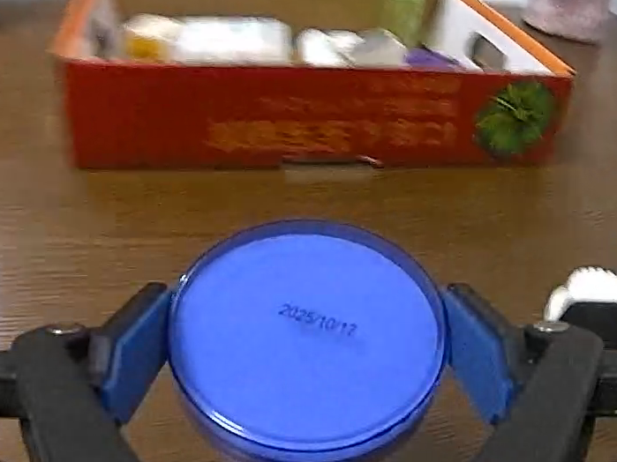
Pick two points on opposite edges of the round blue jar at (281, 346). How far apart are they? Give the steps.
Actual size ≈ 6.0 cm
Edges: (168, 346), (449, 346)
Size in the image = 449 - 168 = 281 px
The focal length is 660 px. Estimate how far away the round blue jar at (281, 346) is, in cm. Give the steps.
Depth = focal length × actual size / size in the image = 660 × 6.0 / 281 = 14.1 cm
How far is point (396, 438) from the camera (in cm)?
12.1
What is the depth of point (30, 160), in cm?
38.7
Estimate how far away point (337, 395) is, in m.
0.126
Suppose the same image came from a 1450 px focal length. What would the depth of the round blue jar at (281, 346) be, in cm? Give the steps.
Depth = focal length × actual size / size in the image = 1450 × 6.0 / 281 = 31.0 cm
